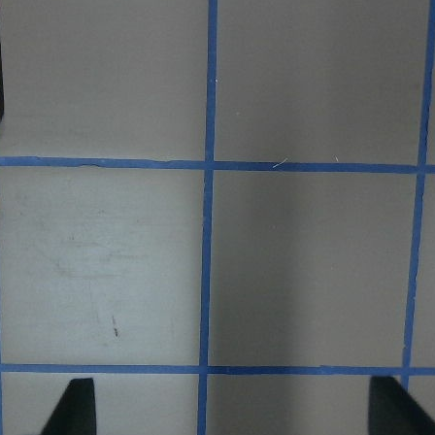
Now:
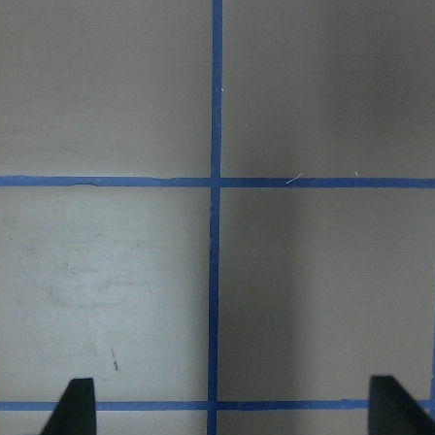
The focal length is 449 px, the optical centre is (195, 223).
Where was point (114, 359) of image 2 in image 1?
[114, 326]
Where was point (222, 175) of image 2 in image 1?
[215, 158]
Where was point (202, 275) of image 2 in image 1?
[196, 250]
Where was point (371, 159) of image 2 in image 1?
[350, 146]
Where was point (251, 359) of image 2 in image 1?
[240, 328]
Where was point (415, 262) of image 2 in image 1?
[389, 241]
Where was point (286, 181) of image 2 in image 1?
[273, 165]
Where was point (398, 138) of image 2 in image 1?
[375, 127]
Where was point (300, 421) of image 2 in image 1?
[285, 385]
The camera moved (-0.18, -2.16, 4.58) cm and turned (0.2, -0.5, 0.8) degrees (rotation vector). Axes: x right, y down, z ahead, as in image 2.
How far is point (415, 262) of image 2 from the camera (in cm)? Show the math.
Match in image 1: (389, 241)
Lens distortion: small
With the camera's turn undone = (389, 241) rotated by (-0.2, 0.5, -0.8) degrees = (394, 240)
Shift in y = 240 − 262 = -22 px
Pixels from centre = 240 − 223 = 17 px
Depth = (focal length × move down − pixels from centre × move ahead) ÷ shift = (449 × (-2.16) − 17 × 4.58) ÷ (-22) = (-969.84 − 77.86) ÷ (-22) = -1047.7 ÷ (-22) = 47.6 cm
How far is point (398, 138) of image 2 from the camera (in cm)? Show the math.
Match in image 1: (375, 127)
Lens distortion: small
With the camera's turn undone = (375, 127) rotated by (-0.2, 0.5, -0.8) degrees = (378, 126)
Shift in x = 378 − 398 = -20 px
Pixels from centre = 378 − 195 = 183 px
Depth = (focal length × move right − pixels from centre × move ahead) ÷ shift = (449 × (-0.18) − 183 × 4.58) ÷ (-20) = (-80.82 − 838.14) ÷ (-20) = -918.96 ÷ (-20) = 45.9 cm
